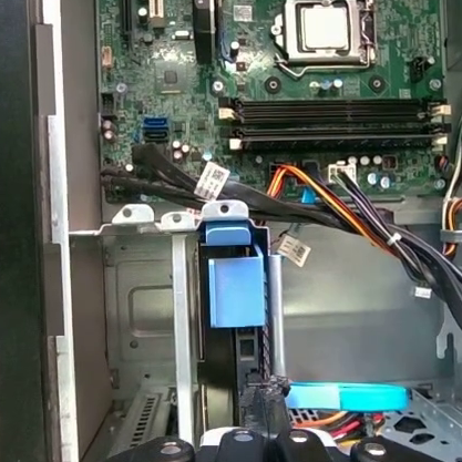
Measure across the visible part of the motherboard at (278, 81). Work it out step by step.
Real size: about 24.4 cm
Edges: (100, 81), (443, 81)
Size in pixels = 443 - 100 = 343 px
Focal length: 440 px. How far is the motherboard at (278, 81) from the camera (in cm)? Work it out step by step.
Depth = focal length * real size / size in pixels = 440 * 24.4 / 343 = 31.3 cm
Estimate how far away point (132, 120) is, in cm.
30.0
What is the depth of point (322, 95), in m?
0.310
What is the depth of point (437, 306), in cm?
33.5
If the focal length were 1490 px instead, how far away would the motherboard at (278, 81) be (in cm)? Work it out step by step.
Depth = focal length * real size / size in pixels = 1490 * 24.4 / 343 = 106.0 cm
